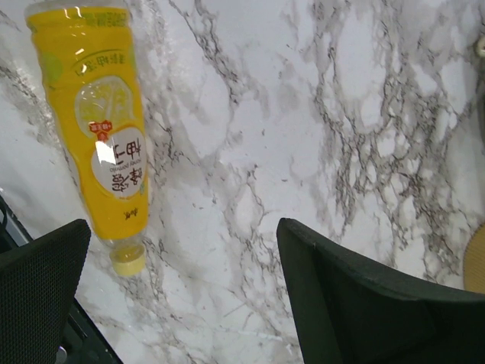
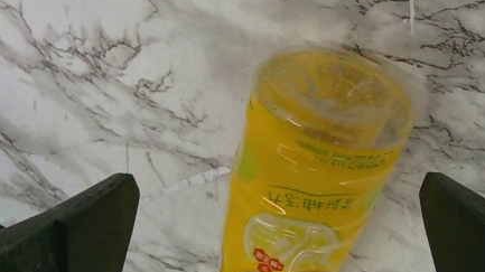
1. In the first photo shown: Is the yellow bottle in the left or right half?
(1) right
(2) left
(2)
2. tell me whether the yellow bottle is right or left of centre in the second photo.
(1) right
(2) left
(1)
